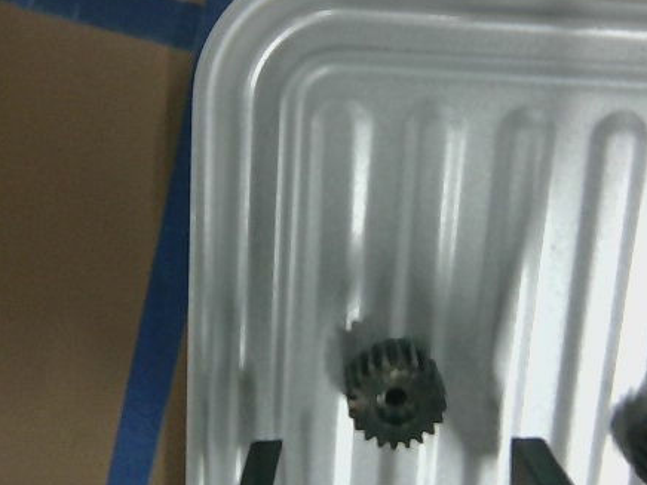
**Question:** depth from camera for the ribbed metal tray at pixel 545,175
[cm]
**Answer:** around 15.0 centimeters

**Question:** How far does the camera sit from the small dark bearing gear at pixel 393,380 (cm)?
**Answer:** around 14.7 centimeters

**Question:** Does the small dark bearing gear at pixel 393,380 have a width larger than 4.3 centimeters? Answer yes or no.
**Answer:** no

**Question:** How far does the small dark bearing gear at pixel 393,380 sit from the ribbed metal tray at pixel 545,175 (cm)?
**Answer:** around 5.5 centimeters

